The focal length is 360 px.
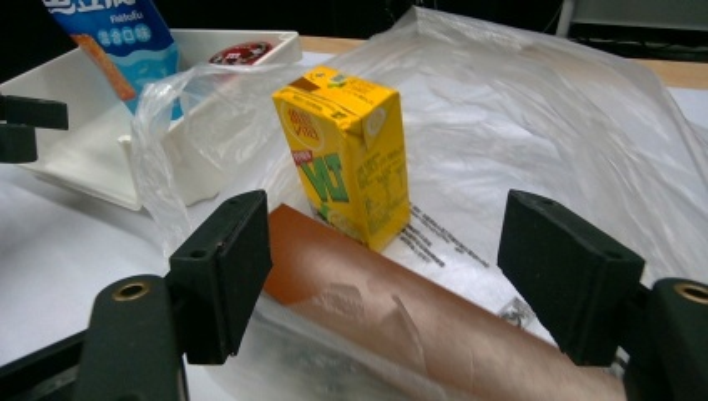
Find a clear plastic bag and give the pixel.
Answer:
(541, 107)

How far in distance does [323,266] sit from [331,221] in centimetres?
7.6

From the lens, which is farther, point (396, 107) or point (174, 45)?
point (174, 45)

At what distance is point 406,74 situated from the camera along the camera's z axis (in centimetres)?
25.0

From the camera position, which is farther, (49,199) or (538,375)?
(49,199)

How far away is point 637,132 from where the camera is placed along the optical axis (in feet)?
0.543

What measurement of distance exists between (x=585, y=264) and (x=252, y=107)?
0.230m

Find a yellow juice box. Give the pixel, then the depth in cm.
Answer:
[354,154], 18.8 cm

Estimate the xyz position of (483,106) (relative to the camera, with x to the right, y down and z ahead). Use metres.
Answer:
(0.096, -0.069, 0.266)

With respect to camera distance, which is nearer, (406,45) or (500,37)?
(500,37)

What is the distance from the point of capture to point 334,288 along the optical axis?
16.9cm

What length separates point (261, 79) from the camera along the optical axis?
0.808 feet

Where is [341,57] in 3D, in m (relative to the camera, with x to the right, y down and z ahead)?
(-0.008, -0.092, 0.233)

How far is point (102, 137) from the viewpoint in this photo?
0.432 m

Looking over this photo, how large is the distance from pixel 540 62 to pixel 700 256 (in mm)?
116

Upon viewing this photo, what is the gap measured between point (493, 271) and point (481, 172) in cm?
9.0

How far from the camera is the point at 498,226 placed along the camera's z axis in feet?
0.806

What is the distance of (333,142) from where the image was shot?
7.50 inches

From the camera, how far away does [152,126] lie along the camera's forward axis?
0.221 m

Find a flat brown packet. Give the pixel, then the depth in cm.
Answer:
(393,318), 15.2 cm
